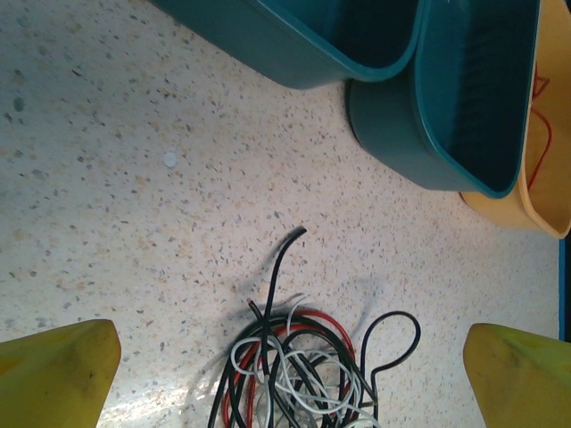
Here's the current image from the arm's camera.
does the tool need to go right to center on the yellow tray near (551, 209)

Yes

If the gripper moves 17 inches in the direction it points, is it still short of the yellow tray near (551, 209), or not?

No

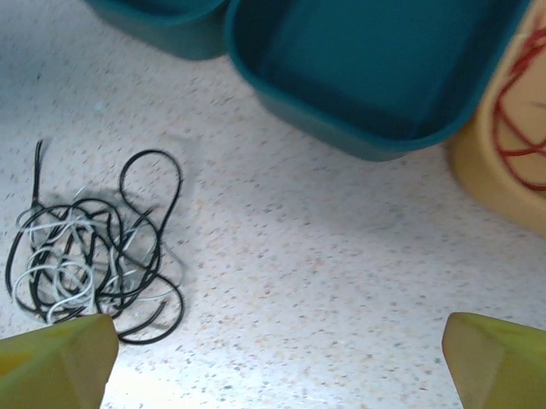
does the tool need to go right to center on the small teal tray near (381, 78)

Yes

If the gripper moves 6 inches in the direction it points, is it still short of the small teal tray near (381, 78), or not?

Yes

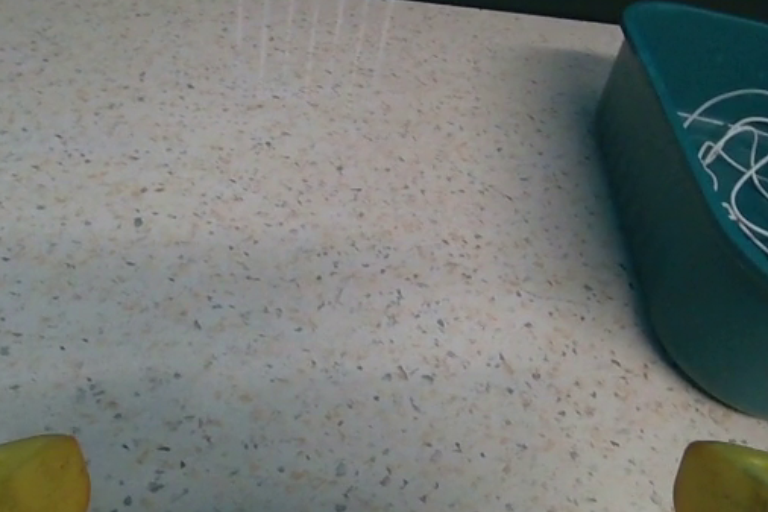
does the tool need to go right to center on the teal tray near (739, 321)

Yes

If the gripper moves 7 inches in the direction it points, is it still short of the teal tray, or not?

No

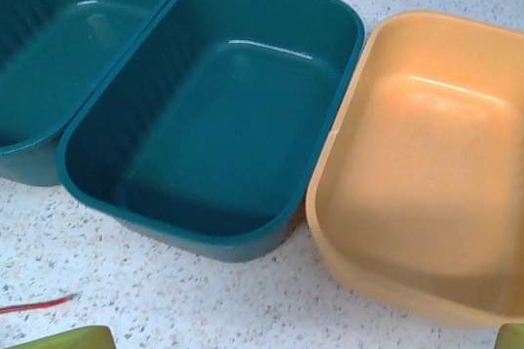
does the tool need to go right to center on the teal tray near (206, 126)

No

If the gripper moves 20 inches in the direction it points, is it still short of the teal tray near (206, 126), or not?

No

